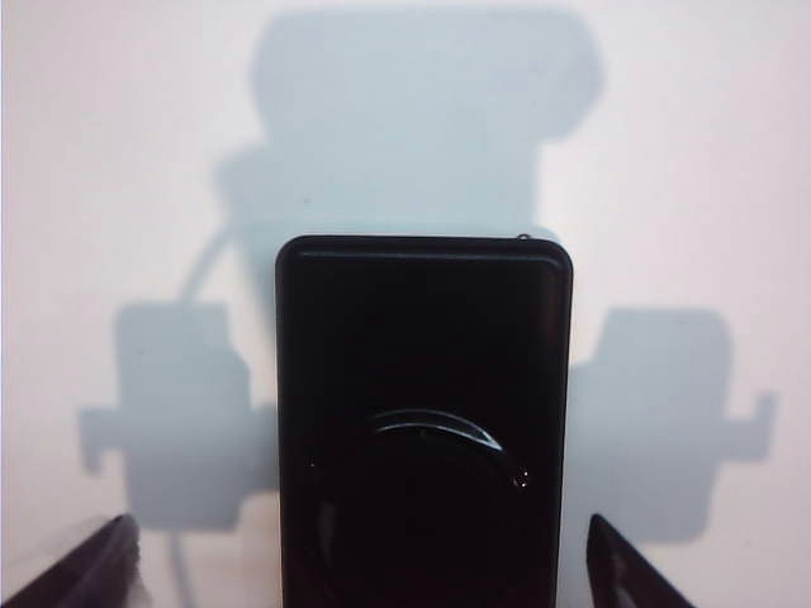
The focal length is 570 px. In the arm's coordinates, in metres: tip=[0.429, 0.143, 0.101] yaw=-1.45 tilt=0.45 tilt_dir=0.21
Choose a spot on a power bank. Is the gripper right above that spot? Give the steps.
Power bank: at (423, 418)
Going straight down, the gripper lands at: (384, 443)
Offset right in the image ~ 0.010 m
Offset up in the image ~ 0.006 m
Image right, in the arm's axes = (cos(yaw), sin(yaw)) = (cos(-1.45), sin(-1.45)) = (0.121, -0.993)
Image up, in the arm's axes = (-sin(yaw), cos(yaw)) = (0.993, 0.121)
Move = offset right * image right + offset up * image up = 0.010 * (0.121, -0.993) + 0.006 * (0.993, 0.121) = (0.007, -0.009) m
New position = tip + move = (0.429, 0.143) + (0.007, -0.009) = (0.436, 0.134) m
Distance to move = sqrt(0.007**2 + (-0.009)**2) = 0.011 m
Lined up (within 0.02 m)? 0.011 < 0.02, so yes
